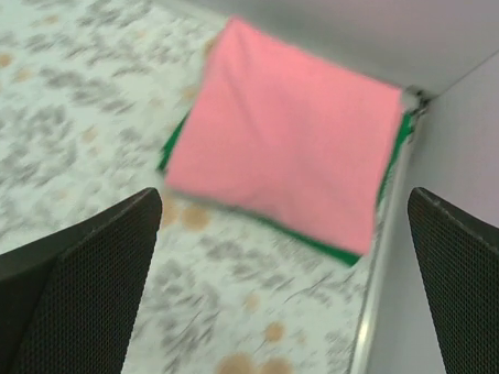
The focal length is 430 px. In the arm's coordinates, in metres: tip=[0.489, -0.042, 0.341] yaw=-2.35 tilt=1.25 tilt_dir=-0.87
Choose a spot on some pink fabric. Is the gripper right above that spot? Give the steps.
Pink fabric: pixel (289, 135)
Going straight down, the gripper lands at: (208, 270)
Error right in the image ~ 0.073 m
Error up in the image ~ 0.138 m
Image right, in the arm's axes = (cos(yaw), sin(yaw)) = (cos(-2.35), sin(-2.35)) = (-0.703, -0.711)
Image up, in the arm's axes = (-sin(yaw), cos(yaw)) = (0.711, -0.703)
Move = error right * image right + error up * image up = 0.073 * (-0.703, -0.711) + 0.138 * (0.711, -0.703) = (0.047, -0.149) m
New position = tip + move = (0.489, -0.042) + (0.047, -0.149) = (0.536, -0.191) m
Distance to move = sqrt(0.047**2 + (-0.149)**2) = 0.156 m
Lined up (within 0.02 m)? 0.156 >= 0.02, so no
